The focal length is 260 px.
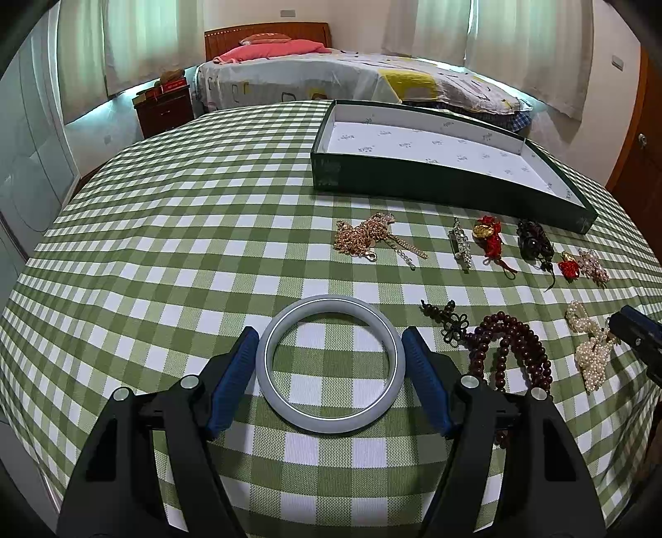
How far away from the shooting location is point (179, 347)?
0.375 ft

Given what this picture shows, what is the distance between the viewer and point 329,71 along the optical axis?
549mm

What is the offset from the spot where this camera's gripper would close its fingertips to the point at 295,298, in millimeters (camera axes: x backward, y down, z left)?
(-7, -18, 19)

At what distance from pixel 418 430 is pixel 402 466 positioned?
0.018 meters

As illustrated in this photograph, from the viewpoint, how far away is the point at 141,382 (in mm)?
98

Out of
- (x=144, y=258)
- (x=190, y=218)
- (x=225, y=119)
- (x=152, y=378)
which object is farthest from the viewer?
(x=225, y=119)

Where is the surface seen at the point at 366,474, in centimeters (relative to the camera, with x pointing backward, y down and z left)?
(-7.9, 8.5, -1.4)

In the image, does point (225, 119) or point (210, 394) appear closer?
point (210, 394)

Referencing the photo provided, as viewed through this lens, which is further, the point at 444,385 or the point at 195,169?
the point at 195,169

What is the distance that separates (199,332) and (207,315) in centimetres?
1.1

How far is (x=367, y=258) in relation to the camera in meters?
0.157

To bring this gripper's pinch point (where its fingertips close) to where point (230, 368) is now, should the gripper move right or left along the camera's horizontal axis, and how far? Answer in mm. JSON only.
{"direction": "left", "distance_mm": 37}

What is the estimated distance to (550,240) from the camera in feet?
0.584

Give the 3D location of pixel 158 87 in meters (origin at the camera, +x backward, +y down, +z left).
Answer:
(-1.224, -1.363, 1.310)

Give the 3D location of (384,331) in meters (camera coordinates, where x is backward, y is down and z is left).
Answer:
(-0.118, 0.031, -0.025)

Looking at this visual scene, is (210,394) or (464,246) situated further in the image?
(464,246)

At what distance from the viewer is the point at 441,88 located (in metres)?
0.552

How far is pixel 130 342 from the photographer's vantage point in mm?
112

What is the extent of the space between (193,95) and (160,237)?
2293 mm

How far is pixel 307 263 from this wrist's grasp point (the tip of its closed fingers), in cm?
4.6

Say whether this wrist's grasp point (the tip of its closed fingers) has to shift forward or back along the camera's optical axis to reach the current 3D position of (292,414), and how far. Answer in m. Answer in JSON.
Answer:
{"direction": "back", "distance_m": 0.039}

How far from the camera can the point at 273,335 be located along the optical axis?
117mm

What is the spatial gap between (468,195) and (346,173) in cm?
10.4

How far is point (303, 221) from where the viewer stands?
0.590 ft

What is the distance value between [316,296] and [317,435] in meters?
0.068

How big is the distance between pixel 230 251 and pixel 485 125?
0.395 meters

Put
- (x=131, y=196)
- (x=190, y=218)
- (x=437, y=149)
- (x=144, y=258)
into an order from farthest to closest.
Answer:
(x=437, y=149) > (x=131, y=196) > (x=190, y=218) > (x=144, y=258)
